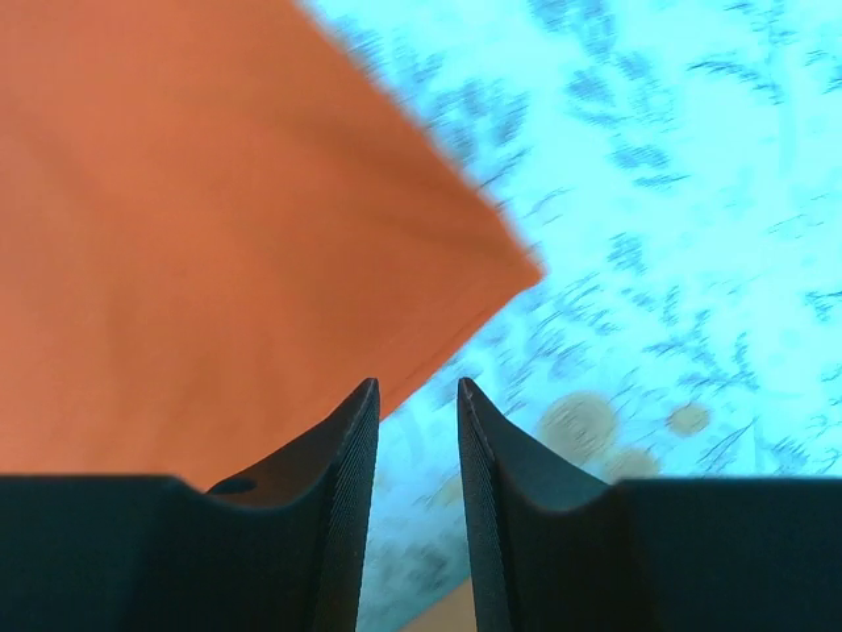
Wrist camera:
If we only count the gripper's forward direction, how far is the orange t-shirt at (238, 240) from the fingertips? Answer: Something like 3.0 in.
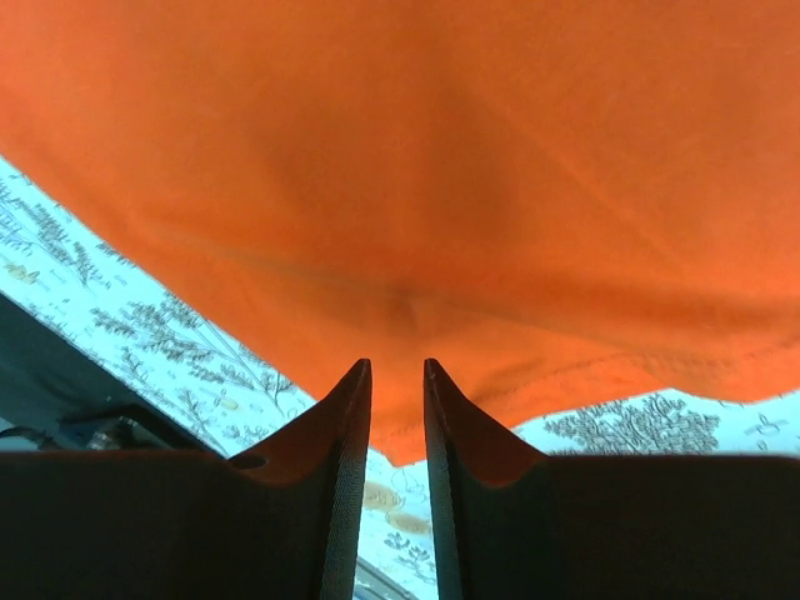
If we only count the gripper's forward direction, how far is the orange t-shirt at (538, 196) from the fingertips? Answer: Something like 0.6 in.
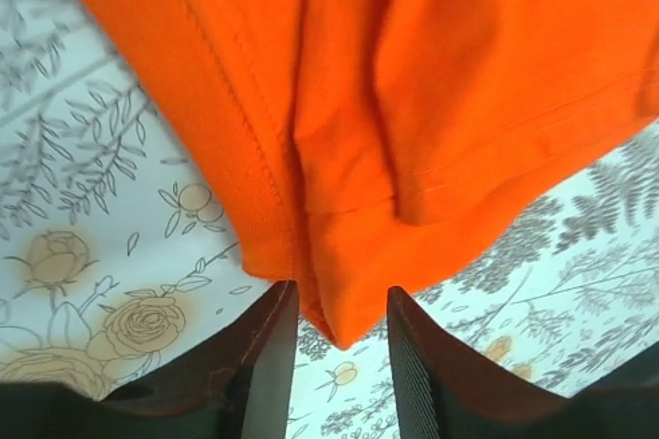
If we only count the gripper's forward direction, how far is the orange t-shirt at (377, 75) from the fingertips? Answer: Something like 2.0 in.
